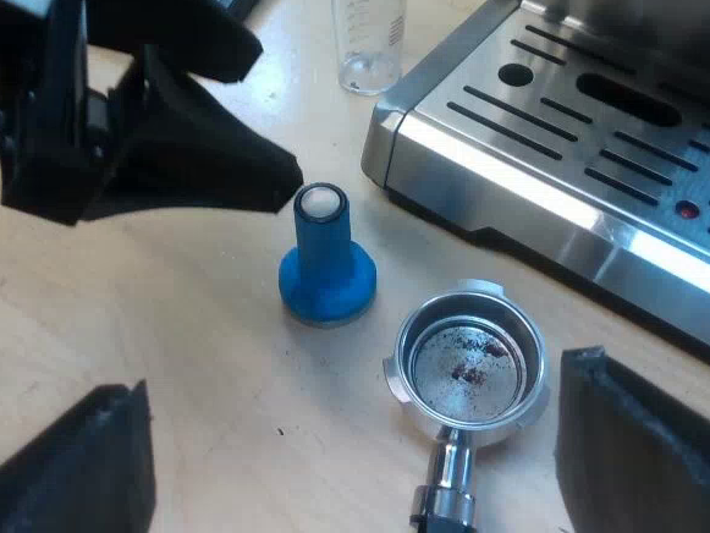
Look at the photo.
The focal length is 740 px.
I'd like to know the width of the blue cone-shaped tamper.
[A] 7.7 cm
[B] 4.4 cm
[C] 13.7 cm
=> [B]
